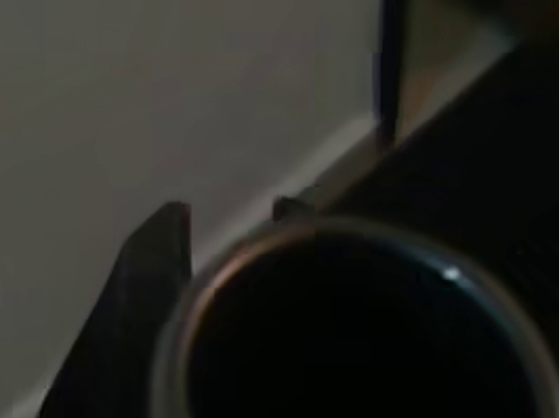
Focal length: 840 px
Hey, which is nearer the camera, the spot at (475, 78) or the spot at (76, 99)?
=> the spot at (76, 99)
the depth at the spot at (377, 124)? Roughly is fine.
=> 665 mm
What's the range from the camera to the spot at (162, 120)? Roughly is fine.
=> 438 mm
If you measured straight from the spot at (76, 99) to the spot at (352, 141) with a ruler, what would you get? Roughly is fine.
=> 319 mm
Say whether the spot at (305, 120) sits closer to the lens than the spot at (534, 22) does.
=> yes
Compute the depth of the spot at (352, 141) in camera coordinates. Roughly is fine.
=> 655 mm
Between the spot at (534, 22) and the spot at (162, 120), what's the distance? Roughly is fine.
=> 419 mm
